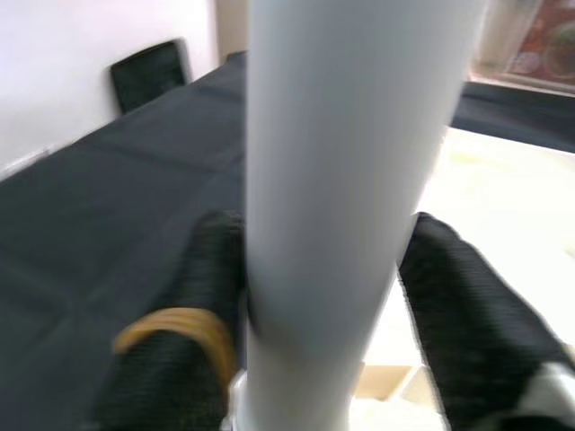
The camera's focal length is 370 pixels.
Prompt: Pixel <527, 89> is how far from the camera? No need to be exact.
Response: approx. 65 centimetres

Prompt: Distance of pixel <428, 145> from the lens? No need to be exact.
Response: approx. 6 centimetres

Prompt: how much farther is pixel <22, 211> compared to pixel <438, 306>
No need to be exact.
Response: approx. 24 centimetres

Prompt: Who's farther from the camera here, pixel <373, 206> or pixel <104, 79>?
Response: pixel <104, 79>

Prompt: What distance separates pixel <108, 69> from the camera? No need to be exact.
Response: approx. 98 centimetres

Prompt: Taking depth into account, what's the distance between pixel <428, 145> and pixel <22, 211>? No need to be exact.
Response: approx. 36 centimetres

